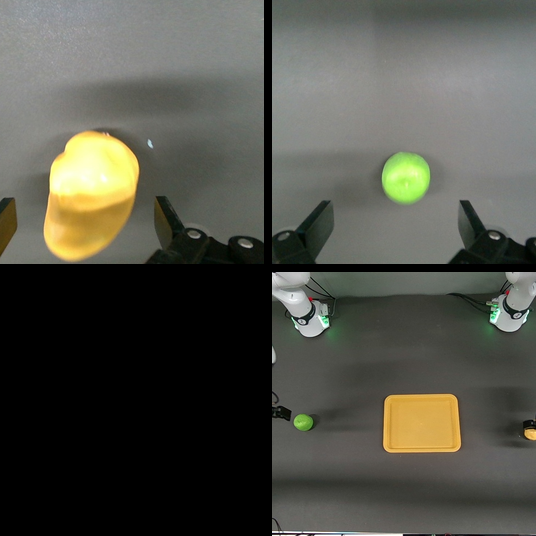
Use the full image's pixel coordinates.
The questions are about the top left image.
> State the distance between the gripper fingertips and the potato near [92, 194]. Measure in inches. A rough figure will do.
1 inch
